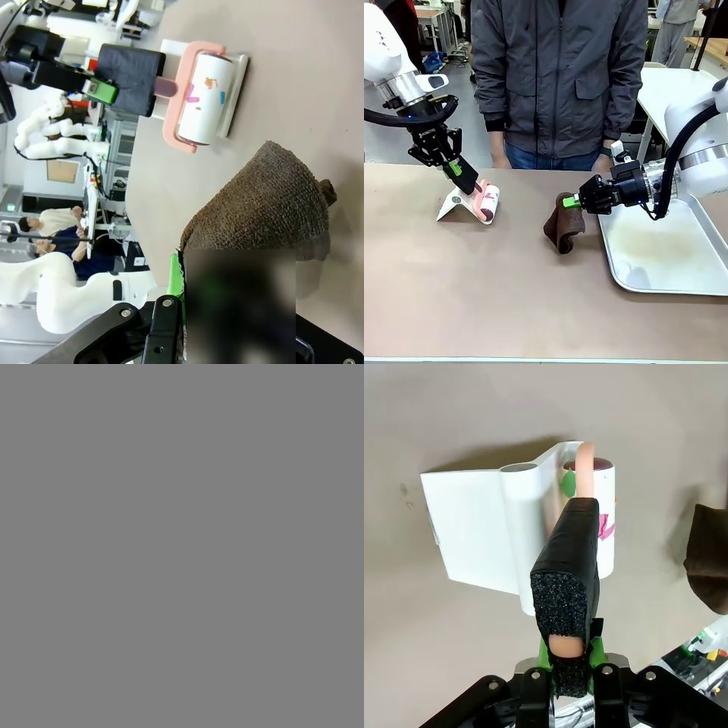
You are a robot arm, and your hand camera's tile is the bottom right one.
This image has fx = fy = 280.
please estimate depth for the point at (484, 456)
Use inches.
about 8.8 inches

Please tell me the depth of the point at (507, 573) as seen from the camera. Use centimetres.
about 21.3 centimetres

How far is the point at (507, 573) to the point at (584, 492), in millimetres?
about 86 millimetres

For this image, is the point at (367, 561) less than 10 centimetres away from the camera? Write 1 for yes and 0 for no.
0

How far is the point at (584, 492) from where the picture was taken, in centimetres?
about 17.8 centimetres

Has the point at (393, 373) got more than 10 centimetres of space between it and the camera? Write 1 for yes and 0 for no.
1

